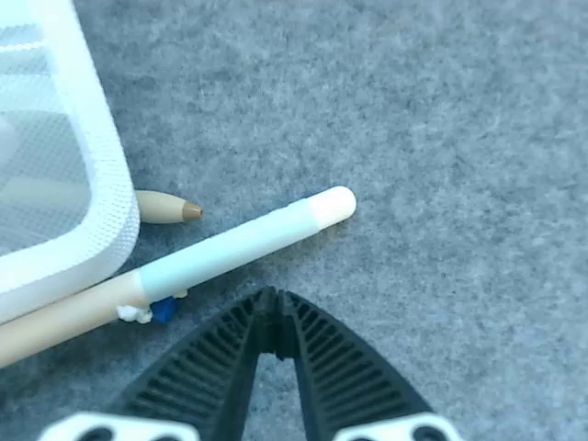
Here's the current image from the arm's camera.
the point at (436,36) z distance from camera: 0.15 m
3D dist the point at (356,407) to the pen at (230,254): 0.06 m
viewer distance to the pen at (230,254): 0.13 m
